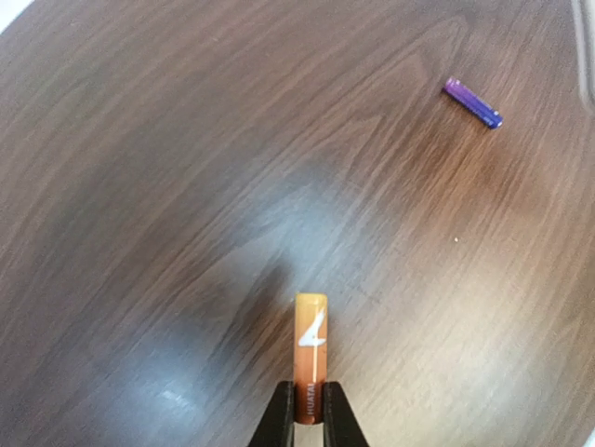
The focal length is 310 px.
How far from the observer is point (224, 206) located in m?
0.158

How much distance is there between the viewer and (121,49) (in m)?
0.181

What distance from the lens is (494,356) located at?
144mm

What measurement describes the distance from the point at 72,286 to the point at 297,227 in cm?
13.9

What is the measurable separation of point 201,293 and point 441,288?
0.404 ft

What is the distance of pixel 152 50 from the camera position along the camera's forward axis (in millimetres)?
180

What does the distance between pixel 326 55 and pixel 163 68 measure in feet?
0.359

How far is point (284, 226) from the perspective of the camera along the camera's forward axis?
0.157 m

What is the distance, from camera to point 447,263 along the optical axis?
15.4 centimetres

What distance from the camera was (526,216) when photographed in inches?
6.26

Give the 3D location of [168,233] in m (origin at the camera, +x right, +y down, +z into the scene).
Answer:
(-0.073, 0.000, 0.156)

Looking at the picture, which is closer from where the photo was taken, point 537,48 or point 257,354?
point 257,354

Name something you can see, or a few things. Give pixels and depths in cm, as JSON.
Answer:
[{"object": "orange battery", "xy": [310, 340], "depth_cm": 9.2}]

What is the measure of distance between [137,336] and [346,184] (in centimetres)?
13.8

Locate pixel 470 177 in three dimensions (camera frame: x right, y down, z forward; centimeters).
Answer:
(9.6, -3.2, 16.3)

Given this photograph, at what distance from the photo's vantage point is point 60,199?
0.522 ft

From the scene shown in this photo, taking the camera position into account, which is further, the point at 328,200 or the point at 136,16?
the point at 136,16
